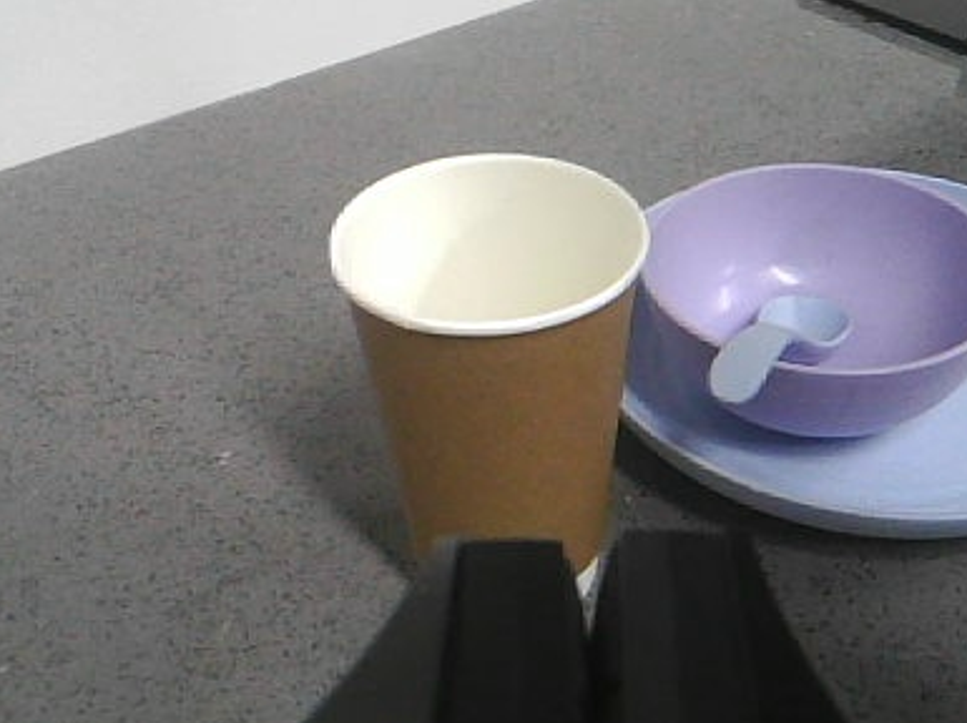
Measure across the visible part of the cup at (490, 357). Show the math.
Real size ~ 7.1 cm
Endpoints: (360, 345), (620, 369)
Size in the image = sqrt((620 - 360)**2 + (369 - 345)**2) = 261 px
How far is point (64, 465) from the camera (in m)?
0.452
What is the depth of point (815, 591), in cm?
39.8
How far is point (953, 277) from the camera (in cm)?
47.5
